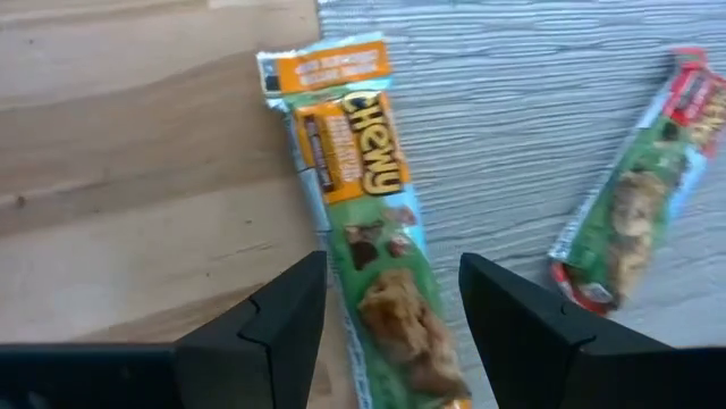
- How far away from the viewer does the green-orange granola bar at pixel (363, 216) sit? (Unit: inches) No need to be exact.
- 4 in
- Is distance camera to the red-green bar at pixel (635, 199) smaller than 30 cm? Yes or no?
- Yes
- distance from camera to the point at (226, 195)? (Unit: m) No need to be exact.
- 0.12 m
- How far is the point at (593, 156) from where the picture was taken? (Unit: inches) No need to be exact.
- 6 in
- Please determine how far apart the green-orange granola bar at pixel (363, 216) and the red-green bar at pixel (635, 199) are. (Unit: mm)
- 109 mm
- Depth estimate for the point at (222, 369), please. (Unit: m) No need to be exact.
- 0.04 m
